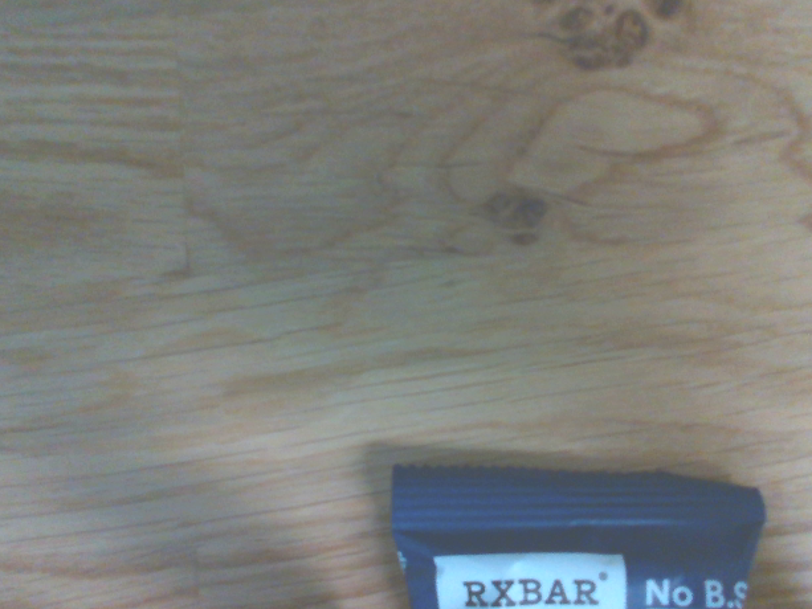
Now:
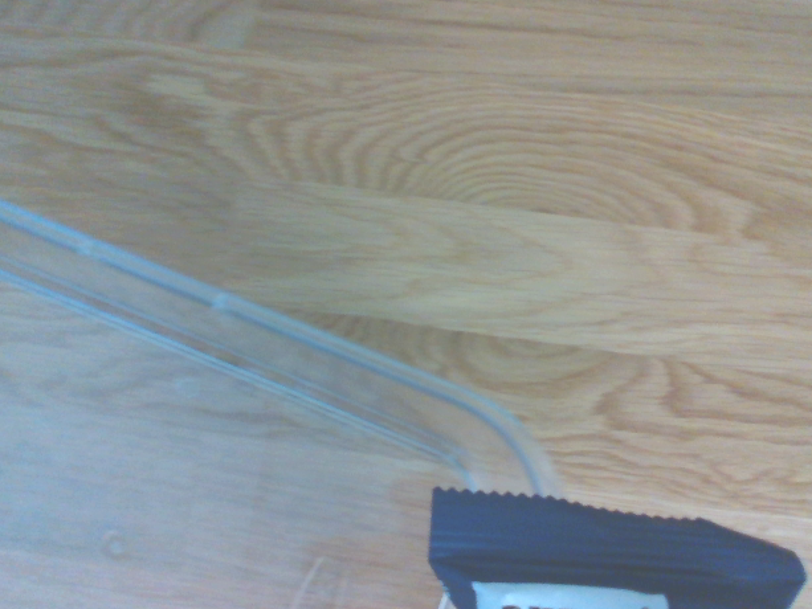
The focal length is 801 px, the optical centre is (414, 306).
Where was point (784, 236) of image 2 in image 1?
out of view
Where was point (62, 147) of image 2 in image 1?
out of view
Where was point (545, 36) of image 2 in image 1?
out of view
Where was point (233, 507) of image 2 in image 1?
out of view
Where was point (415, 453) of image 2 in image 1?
out of view
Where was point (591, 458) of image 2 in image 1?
out of view
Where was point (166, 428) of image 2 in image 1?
out of view
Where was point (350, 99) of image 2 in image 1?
out of view
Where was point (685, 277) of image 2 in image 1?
out of view
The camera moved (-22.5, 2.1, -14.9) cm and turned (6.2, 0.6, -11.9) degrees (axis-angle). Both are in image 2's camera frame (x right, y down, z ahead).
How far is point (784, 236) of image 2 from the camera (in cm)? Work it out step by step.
In image 1: out of view, so can't triangulate
Estimated depth ≈ 30.7 cm
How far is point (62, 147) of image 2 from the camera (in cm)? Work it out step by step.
In image 1: out of view, so can't triangulate
Estimated depth ≈ 31.0 cm
